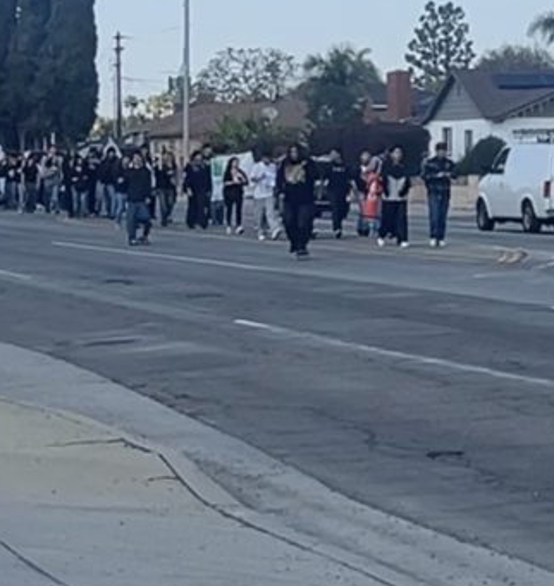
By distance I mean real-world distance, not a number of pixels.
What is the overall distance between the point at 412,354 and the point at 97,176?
3715 centimetres

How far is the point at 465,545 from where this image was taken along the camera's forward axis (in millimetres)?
11827

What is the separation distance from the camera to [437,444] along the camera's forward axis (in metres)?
15.1

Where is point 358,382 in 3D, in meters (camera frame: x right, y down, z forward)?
(0.64, 0.70, 18.32)

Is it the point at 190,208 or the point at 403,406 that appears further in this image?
the point at 190,208

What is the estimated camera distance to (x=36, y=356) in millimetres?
21014

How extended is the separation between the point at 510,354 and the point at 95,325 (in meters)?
5.52

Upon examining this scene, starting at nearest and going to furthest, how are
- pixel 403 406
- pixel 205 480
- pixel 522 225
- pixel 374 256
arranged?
pixel 205 480 < pixel 403 406 < pixel 374 256 < pixel 522 225

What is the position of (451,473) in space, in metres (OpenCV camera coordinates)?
(1.03, 1.07, 13.94)

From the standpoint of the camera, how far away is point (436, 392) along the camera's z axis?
57.4 feet

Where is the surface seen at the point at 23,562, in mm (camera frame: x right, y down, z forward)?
(-1143, 1217, 10664)

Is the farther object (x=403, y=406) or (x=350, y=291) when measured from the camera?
(x=350, y=291)

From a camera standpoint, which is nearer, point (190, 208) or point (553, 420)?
point (553, 420)

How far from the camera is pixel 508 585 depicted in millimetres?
10872

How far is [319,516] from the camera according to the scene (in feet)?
41.9

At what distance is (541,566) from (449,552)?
1.91ft

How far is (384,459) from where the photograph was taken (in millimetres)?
14544

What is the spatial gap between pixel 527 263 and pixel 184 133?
45689 mm

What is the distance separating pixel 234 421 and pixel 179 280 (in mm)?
13607

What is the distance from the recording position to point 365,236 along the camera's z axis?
1654 inches

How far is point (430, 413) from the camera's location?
1644 centimetres

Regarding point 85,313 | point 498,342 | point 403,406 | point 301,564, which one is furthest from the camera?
point 85,313

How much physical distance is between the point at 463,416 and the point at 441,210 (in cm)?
2066
